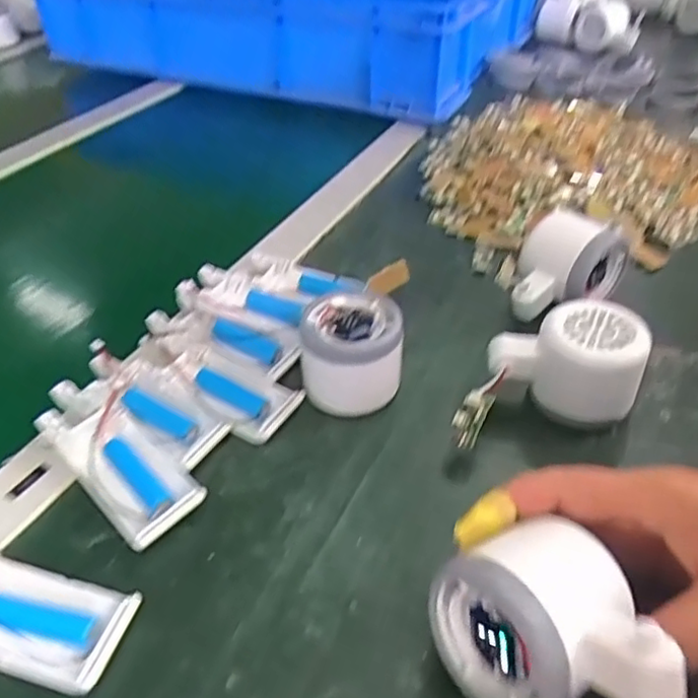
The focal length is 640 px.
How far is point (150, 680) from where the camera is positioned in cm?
26.9

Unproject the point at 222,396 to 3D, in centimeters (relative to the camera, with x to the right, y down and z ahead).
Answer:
(-7.5, 2.8, 38.3)

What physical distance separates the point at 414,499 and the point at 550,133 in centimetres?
42.6

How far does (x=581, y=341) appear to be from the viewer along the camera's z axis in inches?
13.82

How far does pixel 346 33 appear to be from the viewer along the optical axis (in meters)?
0.666

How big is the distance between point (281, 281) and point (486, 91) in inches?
19.21

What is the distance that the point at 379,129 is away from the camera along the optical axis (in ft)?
2.384

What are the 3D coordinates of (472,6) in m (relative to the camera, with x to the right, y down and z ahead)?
(0.135, -0.374, 0.704)

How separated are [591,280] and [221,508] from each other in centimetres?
28.3

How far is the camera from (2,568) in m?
0.293

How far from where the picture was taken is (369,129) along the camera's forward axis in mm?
735

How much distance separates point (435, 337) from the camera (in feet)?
1.455

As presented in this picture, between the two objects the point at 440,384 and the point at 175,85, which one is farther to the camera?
the point at 175,85

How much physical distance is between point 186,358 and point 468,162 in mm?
342

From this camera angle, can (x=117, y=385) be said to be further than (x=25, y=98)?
No

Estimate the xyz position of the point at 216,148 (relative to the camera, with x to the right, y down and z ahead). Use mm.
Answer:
(-178, -269, 865)

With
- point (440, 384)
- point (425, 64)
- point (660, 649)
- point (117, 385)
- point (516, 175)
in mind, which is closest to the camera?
point (660, 649)

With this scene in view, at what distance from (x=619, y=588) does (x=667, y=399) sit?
0.623ft

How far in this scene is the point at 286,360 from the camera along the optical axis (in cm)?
39.5

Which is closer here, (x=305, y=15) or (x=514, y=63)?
(x=305, y=15)

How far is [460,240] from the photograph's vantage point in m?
0.535

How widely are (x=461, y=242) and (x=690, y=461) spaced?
24.7 centimetres

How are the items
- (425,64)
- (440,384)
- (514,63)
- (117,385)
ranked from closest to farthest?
1. (117,385)
2. (440,384)
3. (425,64)
4. (514,63)
